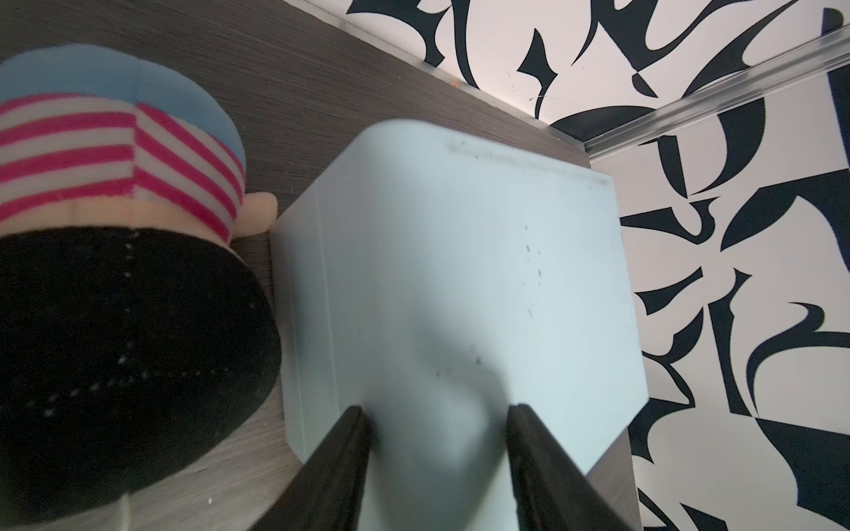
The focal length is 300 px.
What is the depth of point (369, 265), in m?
0.093
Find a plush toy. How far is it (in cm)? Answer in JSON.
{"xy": [140, 344], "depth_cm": 9.3}
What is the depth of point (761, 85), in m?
0.450
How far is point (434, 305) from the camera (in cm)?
8.5
